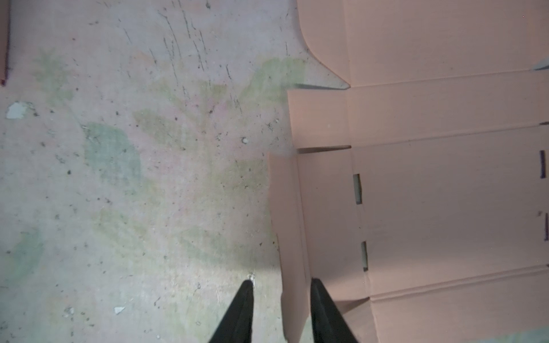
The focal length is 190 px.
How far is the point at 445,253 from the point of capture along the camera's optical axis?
0.14 meters

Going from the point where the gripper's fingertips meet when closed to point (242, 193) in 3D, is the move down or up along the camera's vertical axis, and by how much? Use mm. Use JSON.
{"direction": "up", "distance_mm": 42}

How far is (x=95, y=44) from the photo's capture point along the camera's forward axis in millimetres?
127

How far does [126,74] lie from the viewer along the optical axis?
12.8cm

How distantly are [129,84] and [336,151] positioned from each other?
0.477 feet

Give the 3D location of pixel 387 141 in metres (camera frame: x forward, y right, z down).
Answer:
(0.139, 0.077, -0.026)

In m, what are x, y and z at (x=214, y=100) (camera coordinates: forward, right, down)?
(0.132, -0.044, -0.050)

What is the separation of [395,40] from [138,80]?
0.18 m

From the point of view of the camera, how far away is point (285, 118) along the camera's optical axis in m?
0.14

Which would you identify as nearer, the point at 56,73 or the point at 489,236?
the point at 56,73

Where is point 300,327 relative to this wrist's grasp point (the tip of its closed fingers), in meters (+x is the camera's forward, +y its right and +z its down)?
(0.035, 0.015, 0.042)

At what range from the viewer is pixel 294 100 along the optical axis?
0.14 m

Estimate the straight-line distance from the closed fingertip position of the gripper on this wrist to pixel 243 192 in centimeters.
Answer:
6.3

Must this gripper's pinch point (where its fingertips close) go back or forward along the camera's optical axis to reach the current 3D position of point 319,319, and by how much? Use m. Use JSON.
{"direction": "back", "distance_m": 0.019}

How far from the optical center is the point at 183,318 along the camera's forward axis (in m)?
0.13

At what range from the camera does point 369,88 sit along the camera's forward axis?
13.8 centimetres

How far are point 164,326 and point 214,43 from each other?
0.604 ft

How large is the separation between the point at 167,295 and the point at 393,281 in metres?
0.16

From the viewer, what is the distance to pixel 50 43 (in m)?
0.12

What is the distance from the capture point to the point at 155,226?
13.1cm

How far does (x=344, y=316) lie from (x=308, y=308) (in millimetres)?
26

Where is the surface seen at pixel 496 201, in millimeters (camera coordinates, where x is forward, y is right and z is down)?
(146, 164, 15)

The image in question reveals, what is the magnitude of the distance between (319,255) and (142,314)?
12.7 centimetres
